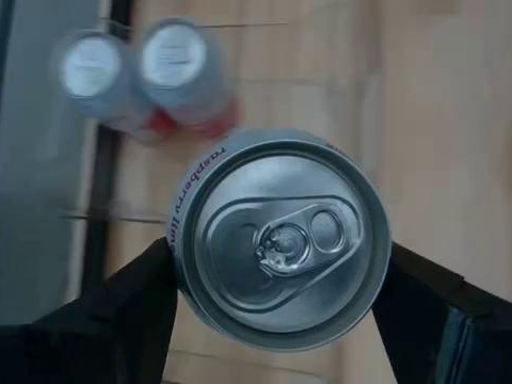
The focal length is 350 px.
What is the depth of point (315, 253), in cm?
8.9
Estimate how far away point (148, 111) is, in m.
0.28
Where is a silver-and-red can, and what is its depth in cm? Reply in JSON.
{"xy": [96, 62], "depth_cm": 25.3}
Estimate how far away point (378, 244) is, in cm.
8.7
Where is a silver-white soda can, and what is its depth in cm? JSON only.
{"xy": [187, 83], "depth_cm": 24.3}
